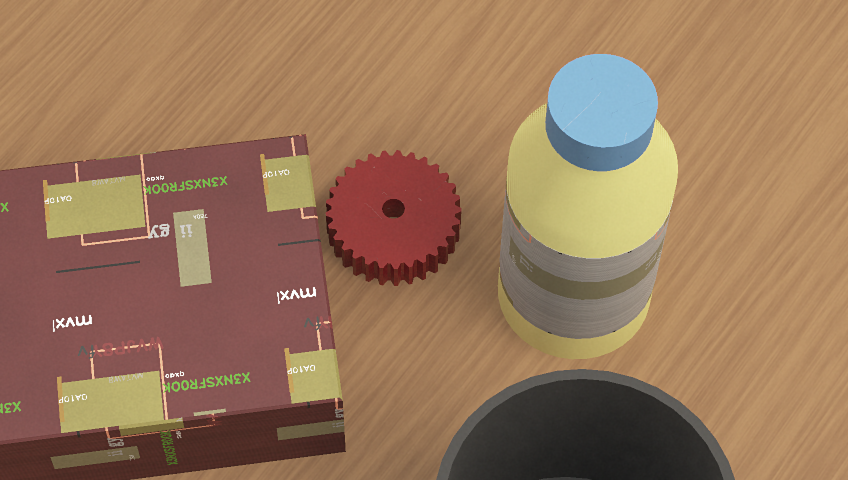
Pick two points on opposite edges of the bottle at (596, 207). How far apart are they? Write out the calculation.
True size ≈ 4.7 cm
Opposite edges: (505, 197), (669, 215)
Apparent size = √((669 - 505)² + (215 - 197)²) = 165 px
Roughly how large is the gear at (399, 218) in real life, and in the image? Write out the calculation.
True size ≈ 4.3 cm
Opposite edges: (326, 218), (460, 218)
Apparent size = 460 - 326 = 134 px
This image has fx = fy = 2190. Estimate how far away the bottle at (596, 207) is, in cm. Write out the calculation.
Depth = focal length × true size / apparent size = 2190 × 4.7 / 165 = 62.4 cm
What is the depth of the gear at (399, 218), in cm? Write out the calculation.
Depth = focal length × true size / apparent size = 2190 × 4.3 / 134 = 70.3 cm
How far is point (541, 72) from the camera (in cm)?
73.8
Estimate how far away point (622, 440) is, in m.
0.633
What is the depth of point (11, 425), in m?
0.633
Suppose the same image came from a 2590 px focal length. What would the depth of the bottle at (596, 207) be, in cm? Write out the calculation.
Depth = focal length × true size / apparent size = 2590 × 4.7 / 165 = 73.8 cm
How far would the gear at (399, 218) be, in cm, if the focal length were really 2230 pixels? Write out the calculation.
Depth = focal length × true size / apparent size = 2230 × 4.3 / 134 = 71.6 cm
